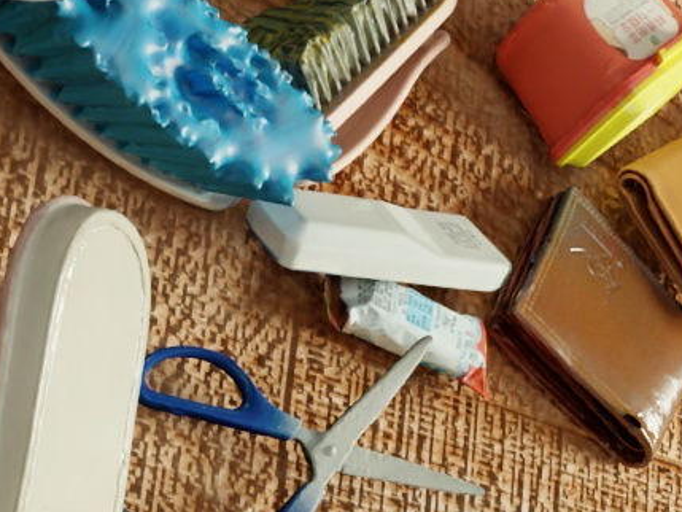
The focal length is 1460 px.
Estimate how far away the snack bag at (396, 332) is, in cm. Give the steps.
Edges: (326, 285), (487, 361)
Actual span across the view ~ 8.4 cm
Span in pixels = sqrt((487 - 326)**2 + (361 - 285)**2) = 178 px
Depth = focal length * actual span / span in pixels = 1460 * 8.4 / 178 = 68.9 cm
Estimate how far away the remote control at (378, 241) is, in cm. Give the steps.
Edges: (249, 227), (506, 257)
Actual span across the view ~ 12.0 cm
Span in pixels = sqrt((506 - 249)**2 + (257 - 227)**2) = 259 px
Depth = focal length * actual span / span in pixels = 1460 * 12.0 / 259 = 67.6 cm
